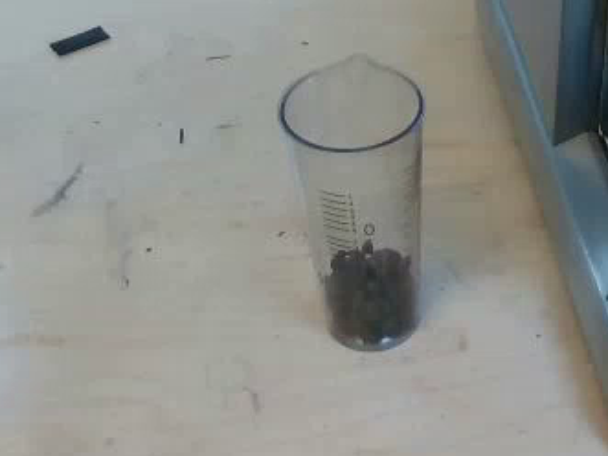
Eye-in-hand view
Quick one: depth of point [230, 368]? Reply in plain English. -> Point [230, 368] has a depth from the camera of 46.8 cm.
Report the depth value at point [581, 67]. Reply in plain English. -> The camera sees point [581, 67] at a depth of 44.8 cm.
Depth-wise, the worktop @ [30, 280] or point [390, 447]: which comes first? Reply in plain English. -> The worktop @ [30, 280] and point [390, 447] differ in depth, and the closer of them is point [390, 447].
